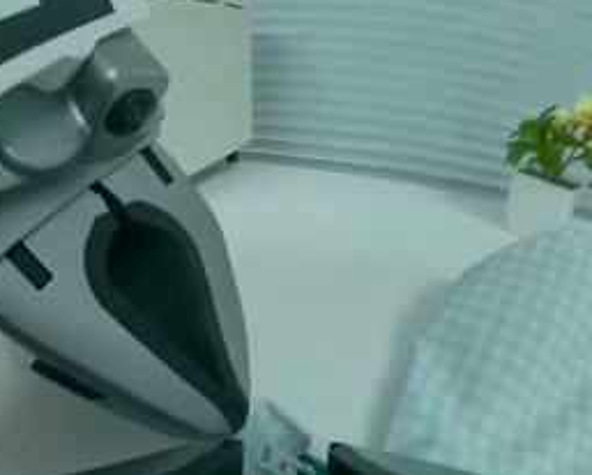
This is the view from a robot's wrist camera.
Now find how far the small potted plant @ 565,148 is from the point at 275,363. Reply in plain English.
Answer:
In the real scene, the point at 275,363 and the small potted plant @ 565,148 are separated by 34.7 cm, point to point.
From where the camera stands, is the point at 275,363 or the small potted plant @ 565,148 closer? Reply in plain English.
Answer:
Between the point at 275,363 and the small potted plant @ 565,148, the one more in the foreground is the point at 275,363.
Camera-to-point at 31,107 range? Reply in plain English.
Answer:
The range from the camera to the point at 31,107 is 9.2 cm.
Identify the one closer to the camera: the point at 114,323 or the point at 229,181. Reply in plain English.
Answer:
Weighing the point at 114,323 against the point at 229,181 for camera distance, the nearer is the point at 114,323.
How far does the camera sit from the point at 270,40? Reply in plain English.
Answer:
The point at 270,40 sits 48.1 cm from the camera.
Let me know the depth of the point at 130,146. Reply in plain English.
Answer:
The camera is separated from the point at 130,146 by 12.1 cm.
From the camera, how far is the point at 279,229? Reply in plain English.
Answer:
The depth of the point at 279,229 is 31.9 cm.
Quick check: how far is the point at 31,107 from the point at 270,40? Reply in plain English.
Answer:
Straight-line distance, the point at 31,107 to the point at 270,40: 46.2 cm.
